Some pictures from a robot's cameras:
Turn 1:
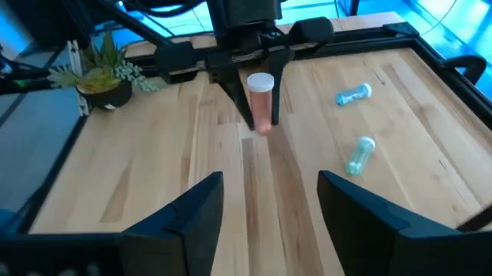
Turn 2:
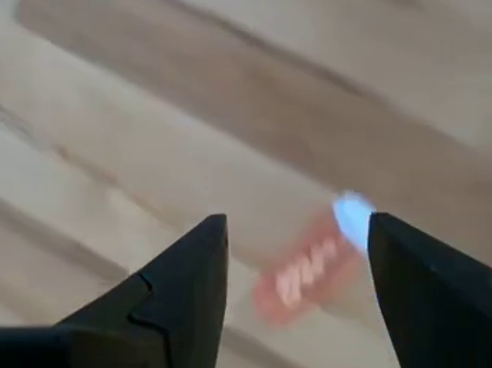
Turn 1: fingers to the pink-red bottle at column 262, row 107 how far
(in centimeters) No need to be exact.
The fingertips are 16 centimetres from the pink-red bottle at column 262, row 107.
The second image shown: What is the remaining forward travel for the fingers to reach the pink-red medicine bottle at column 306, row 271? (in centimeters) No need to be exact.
Something like 8 centimetres.
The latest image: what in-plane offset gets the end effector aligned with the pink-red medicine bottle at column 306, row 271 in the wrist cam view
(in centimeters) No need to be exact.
Just 1 centimetre to the right and 7 centimetres down.
